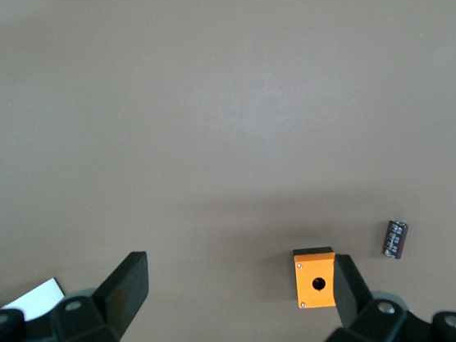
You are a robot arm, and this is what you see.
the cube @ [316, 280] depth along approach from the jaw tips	343 mm
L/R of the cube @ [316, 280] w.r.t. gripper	right
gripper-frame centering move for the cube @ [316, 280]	right: 102 mm, then down: 205 mm
